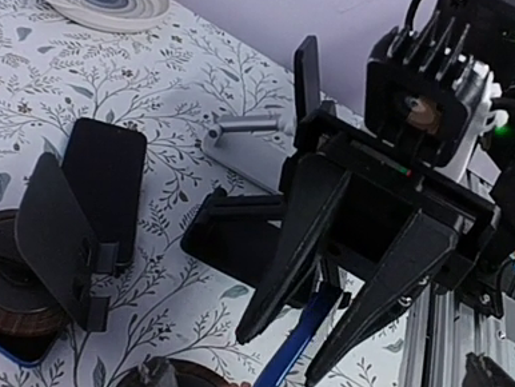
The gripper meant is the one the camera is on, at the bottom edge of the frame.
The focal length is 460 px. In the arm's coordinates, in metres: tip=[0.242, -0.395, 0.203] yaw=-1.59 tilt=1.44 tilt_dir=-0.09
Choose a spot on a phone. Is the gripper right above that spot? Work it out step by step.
Phone: pixel (106, 155)
Going straight down, the gripper lands: below the image
Gap right in the image: about -0.109 m
Gap up in the image: about 0.243 m
Image right, in the arm's axes = (cos(yaw), sin(yaw)) = (cos(-1.59), sin(-1.59)) = (-0.019, -1.000)
Image up, in the arm's axes = (-sin(yaw), cos(yaw)) = (1.000, -0.019)
Move = gap right * image right + gap up * image up = -0.109 * (-0.019, -1.000) + 0.243 * (1.000, -0.019) = (0.245, 0.104) m
New position = tip + move = (0.242, -0.395) + (0.245, 0.104) = (0.487, -0.291) m
Distance to move = sqrt(0.245^2 + 0.104^2) = 0.266 m
Lined up (within 0.02 m)? 0.266 >= 0.02, so no
